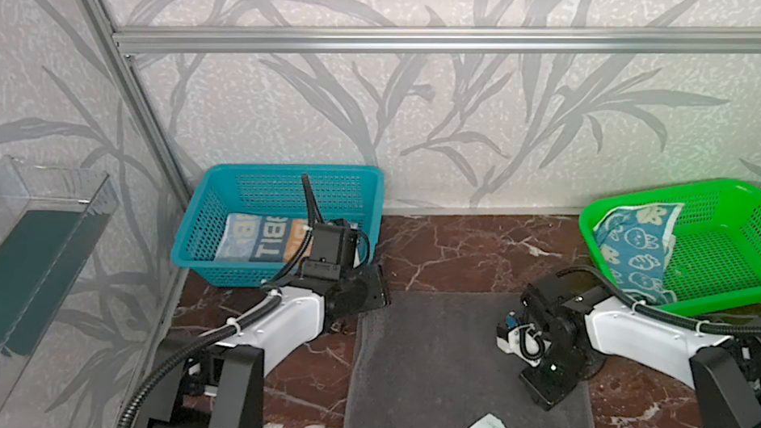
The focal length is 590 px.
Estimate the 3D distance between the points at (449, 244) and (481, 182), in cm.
15.2
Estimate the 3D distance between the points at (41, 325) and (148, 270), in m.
0.471
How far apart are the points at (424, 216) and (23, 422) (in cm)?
74.8
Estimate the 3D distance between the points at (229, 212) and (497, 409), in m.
0.673
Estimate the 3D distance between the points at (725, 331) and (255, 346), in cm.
44.8
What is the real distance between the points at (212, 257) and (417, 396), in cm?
48.9
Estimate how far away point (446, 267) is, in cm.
115.7
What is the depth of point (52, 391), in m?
0.856
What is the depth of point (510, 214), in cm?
124.4
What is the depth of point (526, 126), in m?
1.129
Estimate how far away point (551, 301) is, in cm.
81.6
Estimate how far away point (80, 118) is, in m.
0.920
